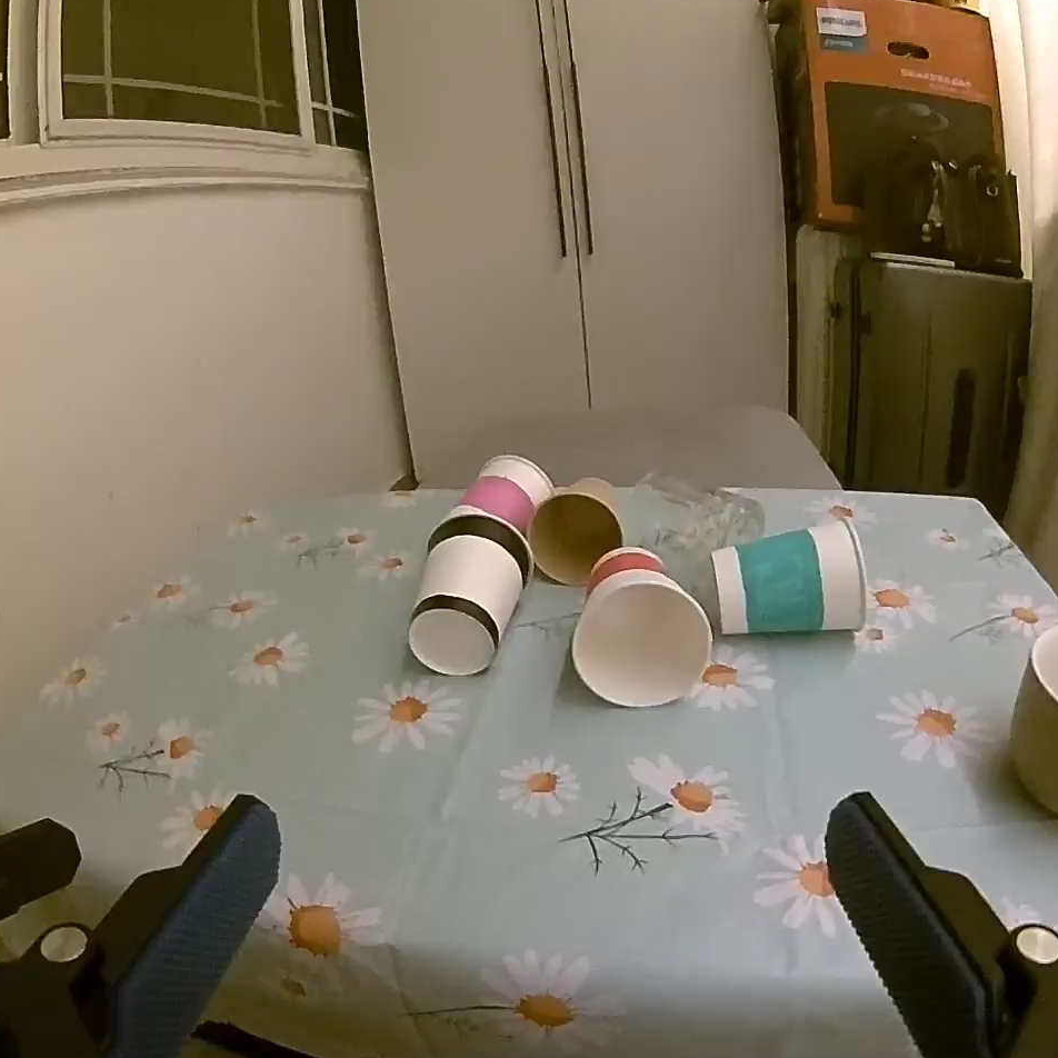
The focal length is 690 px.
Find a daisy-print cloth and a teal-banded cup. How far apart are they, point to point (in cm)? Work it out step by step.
Daisy-print cloth: at (552, 898), depth ~ 27.2 cm
Teal-banded cup: at (787, 582), depth ~ 38.7 cm
Difference in the image plane ~ 19.7 cm
Depth difference = 38.7 - 27.2 = 11.5 cm
Straight-line distance = sqrt(difference in the image plane**2 + depth difference**2) = sqrt(19.7**2 + 11.5**2) = 22.8 cm
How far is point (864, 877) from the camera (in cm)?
9.4
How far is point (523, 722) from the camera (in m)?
0.376
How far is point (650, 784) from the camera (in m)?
0.325
